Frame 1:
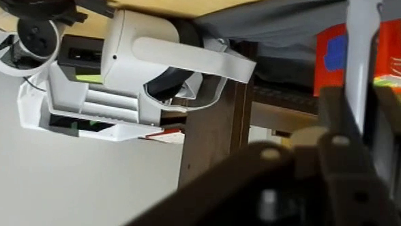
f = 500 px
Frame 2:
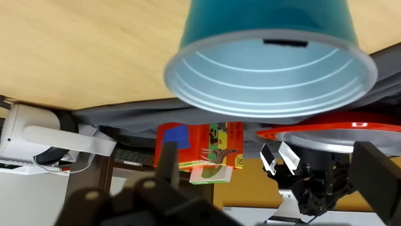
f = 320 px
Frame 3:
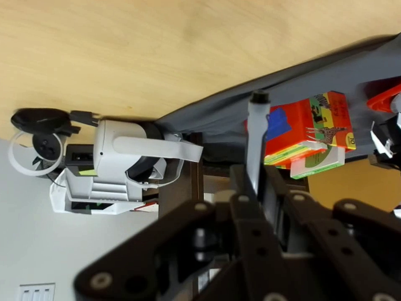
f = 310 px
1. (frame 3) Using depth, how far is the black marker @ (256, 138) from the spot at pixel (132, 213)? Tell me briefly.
Best guess: 73.1 inches.
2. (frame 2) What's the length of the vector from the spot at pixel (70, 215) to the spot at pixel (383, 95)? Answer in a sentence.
It comes to 16.3 inches.
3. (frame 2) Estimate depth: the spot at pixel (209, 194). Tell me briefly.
Estimated at 33.1 inches.
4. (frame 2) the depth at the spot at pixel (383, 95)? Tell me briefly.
Looks like 16.0 inches.
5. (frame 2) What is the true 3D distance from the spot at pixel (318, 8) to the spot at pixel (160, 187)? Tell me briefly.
Approximately 3.6 inches.
